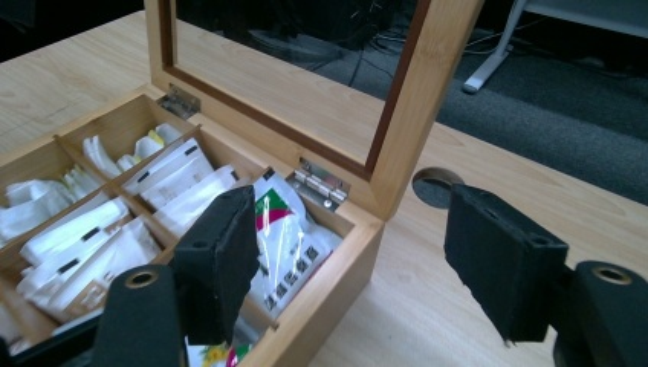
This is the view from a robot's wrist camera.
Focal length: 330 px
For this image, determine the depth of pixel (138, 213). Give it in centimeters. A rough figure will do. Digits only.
20
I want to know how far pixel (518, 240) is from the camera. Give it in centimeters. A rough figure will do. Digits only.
7
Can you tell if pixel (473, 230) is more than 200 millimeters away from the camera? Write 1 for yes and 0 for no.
0
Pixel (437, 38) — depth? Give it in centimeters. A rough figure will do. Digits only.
14
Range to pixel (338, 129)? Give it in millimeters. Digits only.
203
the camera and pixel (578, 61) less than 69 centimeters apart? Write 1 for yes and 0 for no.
0
